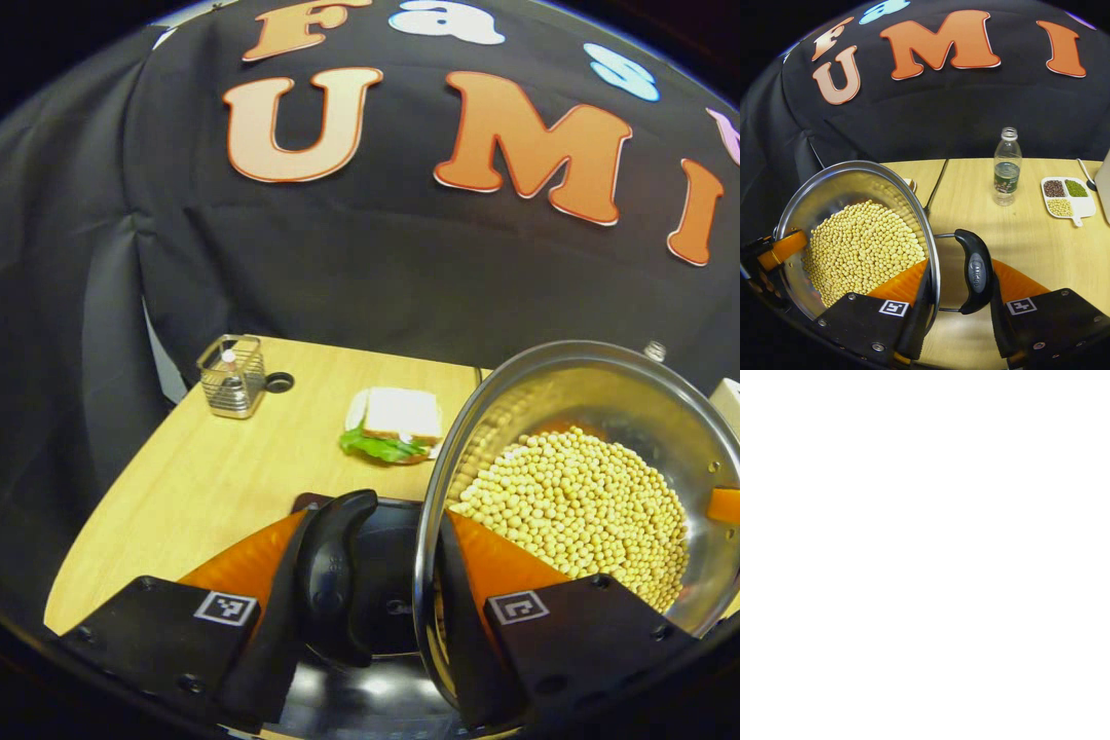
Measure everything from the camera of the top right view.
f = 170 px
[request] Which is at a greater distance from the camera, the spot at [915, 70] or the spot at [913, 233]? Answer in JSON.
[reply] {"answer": "spot at [915, 70]"}
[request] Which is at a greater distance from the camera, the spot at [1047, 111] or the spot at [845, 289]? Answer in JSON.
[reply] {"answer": "spot at [1047, 111]"}
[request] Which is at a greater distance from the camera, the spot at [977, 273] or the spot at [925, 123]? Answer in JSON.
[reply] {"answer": "spot at [925, 123]"}
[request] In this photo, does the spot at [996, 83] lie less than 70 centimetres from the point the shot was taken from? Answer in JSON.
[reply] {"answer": true}
